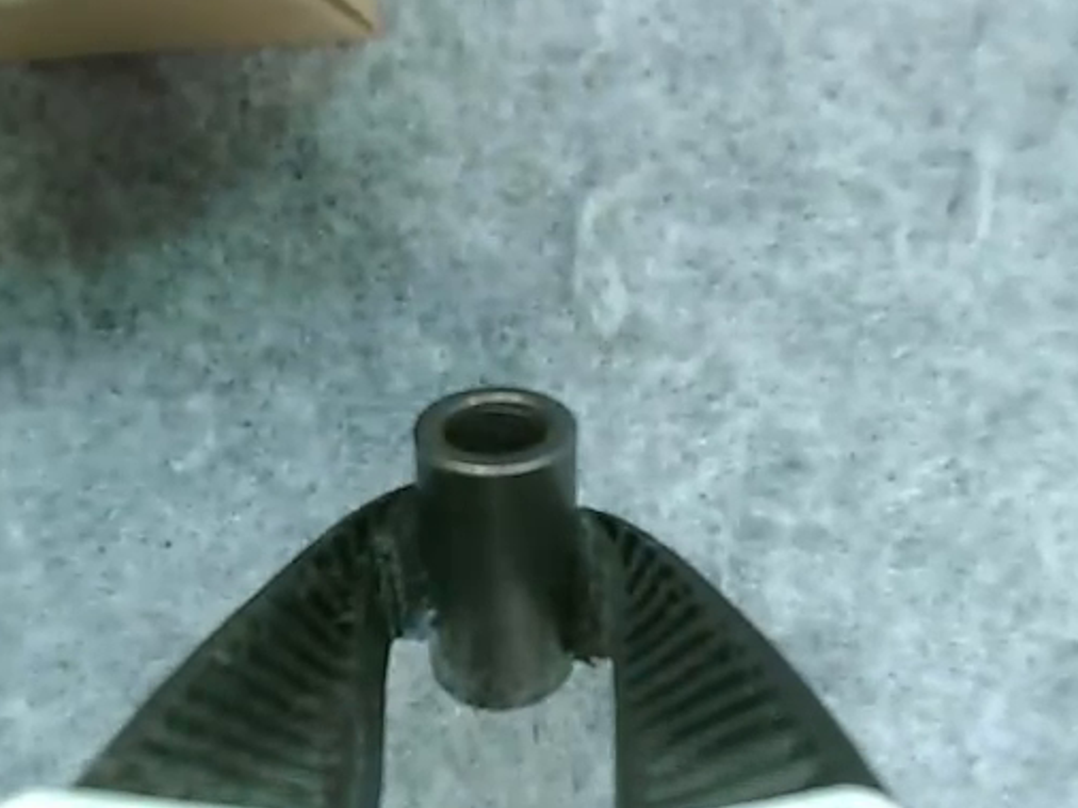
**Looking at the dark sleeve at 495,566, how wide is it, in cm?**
2.0 cm

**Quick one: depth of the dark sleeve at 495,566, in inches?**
4.3 in

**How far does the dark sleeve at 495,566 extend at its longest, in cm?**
3.9 cm

